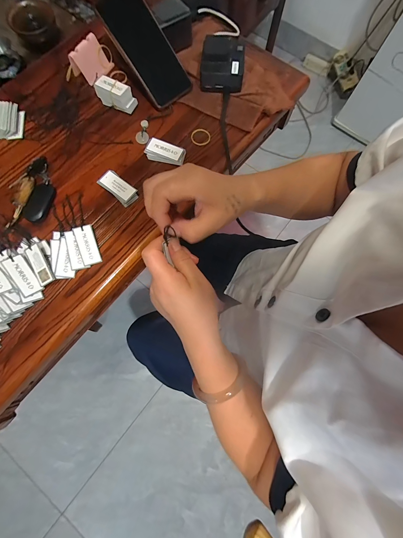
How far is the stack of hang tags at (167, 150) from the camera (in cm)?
38.4
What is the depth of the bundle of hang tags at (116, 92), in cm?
40.5
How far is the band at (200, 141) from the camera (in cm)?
40.1
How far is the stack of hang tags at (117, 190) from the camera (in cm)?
37.0
